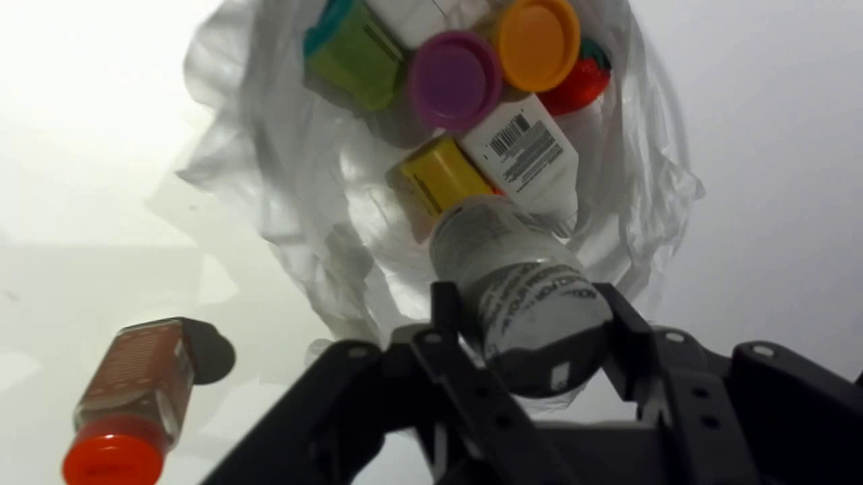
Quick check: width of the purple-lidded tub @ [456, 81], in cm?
about 5.1cm
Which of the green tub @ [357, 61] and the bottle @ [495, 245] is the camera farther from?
the green tub
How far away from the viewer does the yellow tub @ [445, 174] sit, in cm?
about 30.3cm
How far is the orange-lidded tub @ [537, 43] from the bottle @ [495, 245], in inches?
about 6.2in
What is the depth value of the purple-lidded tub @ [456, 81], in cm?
about 26.8cm
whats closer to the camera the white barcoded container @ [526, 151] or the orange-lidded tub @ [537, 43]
the orange-lidded tub
